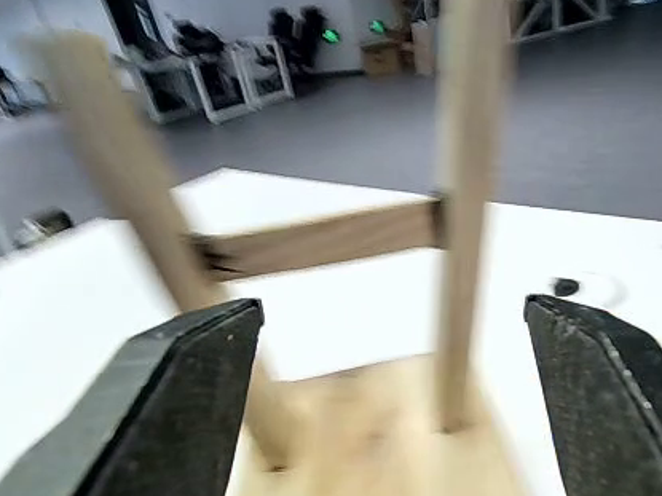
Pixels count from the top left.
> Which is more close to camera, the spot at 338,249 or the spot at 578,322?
spot at 578,322
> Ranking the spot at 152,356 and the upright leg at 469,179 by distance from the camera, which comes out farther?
upright leg at 469,179
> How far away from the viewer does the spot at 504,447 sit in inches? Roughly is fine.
10
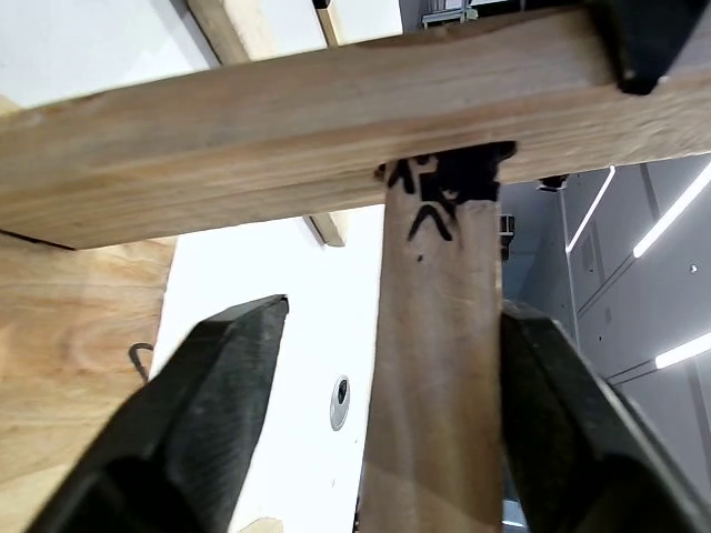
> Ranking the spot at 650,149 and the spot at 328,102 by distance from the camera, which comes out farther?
spot at 650,149
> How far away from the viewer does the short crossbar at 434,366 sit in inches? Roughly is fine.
3
